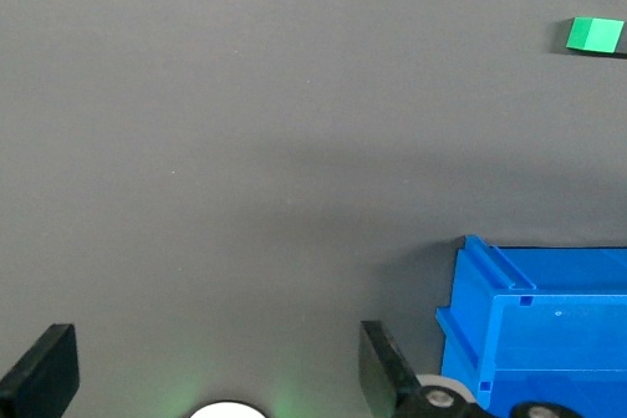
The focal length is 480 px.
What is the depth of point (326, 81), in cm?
59.9
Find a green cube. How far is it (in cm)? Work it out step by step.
Position in the image: (596, 35)
Endpoints: (593, 51), (596, 18)
Size in the image = sqrt((596 - 593)**2 + (51 - 18)**2) = 33 px
Physical size ~ 3.7 cm
Distance = focal length * physical size / size in the image = 480 * 3.7 / 33 = 53.8 cm
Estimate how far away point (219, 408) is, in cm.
75.3
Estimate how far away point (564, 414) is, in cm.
9.5
